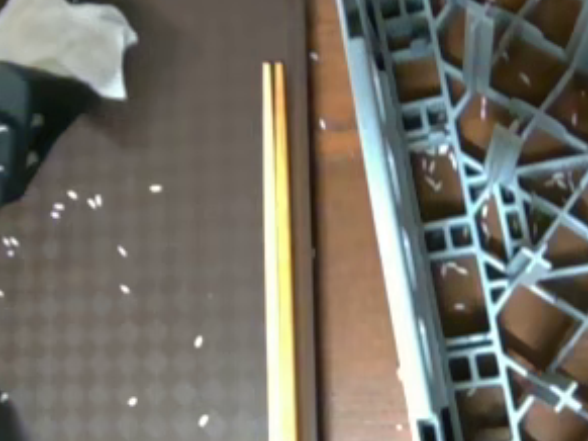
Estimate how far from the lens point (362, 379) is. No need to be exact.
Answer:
35 cm
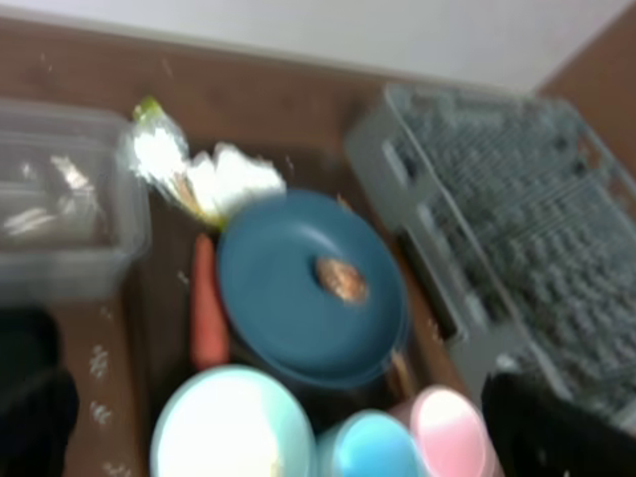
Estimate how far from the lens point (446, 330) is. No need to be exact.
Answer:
52 cm
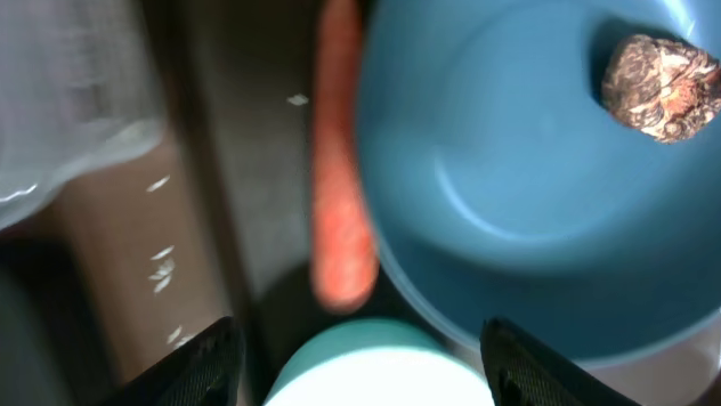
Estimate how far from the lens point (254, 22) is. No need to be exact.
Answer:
16 cm
